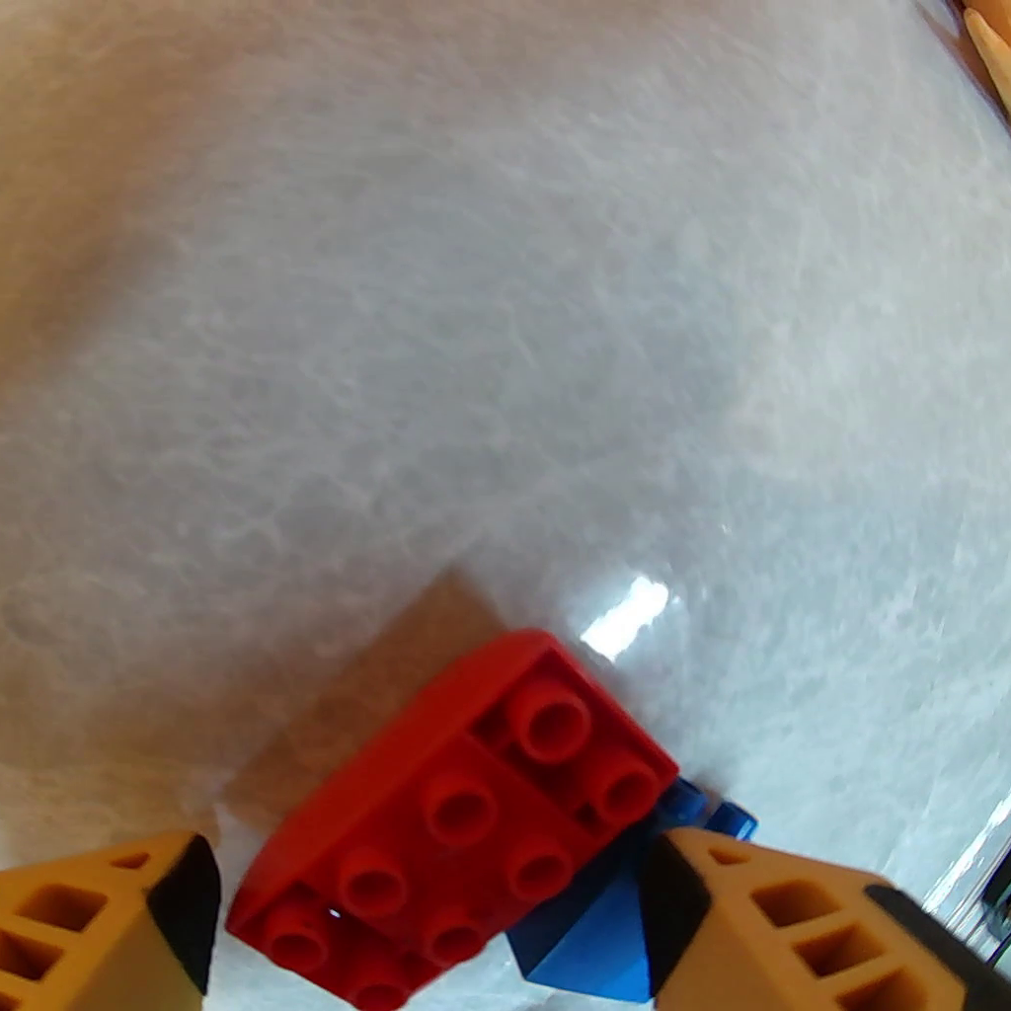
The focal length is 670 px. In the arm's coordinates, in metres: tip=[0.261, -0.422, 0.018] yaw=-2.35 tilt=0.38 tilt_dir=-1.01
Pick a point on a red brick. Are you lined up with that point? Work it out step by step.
Red brick: pixel (464, 801)
Where the gripper would land: (378, 834)
Offset right in the image ≈ 0.010 m
Offset up in the image ≈ 0.011 m
Image right, in the arm's axes = (cos(yaw), sin(yaw)) = (cos(-2.35), sin(-2.35)) = (-0.703, -0.711)
Image up, in the arm's axes = (-sin(yaw), cos(yaw)) = (0.711, -0.703)
Move = offset right × image right + offset up × image up = 0.010 × (-0.703, -0.711) + 0.011 × (0.711, -0.703) = (0.001, -0.015) m
Goal = tip + move = (0.261, -0.422) + (0.001, -0.015) = (0.262, -0.437) m
Length of the move = √(0.001² + (-0.015)²) = 0.015 m
Lined up (within 0.02 m)? 0.015 < 0.02, so yes
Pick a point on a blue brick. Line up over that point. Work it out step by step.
Blue brick: pixel (593, 937)
Where the gripper would land: (378, 834)
Offset right in the image ≈ 0.035 m
Offset up in the image ≈ -0.023 m
Image right, in the arm's axes = (cos(yaw), sin(yaw)) = (cos(-2.35), sin(-2.35)) = (-0.703, -0.711)
Image up, in the arm's axes = (-sin(yaw), cos(yaw)) = (0.711, -0.703)
Move = offset right × image right + offset up × image up = 0.035 × (-0.703, -0.711) + (-0.023) × (0.711, -0.703) = (-0.041, -0.009) m
Goal = tip + move = (0.261, -0.422) + (-0.041, -0.009) = (0.220, -0.431) m
Length of the move = √((-0.041)² + (-0.009)²) = 0.042 m
Lined up already (within 0.02 m)? 0.042 ≥ 0.02, so no
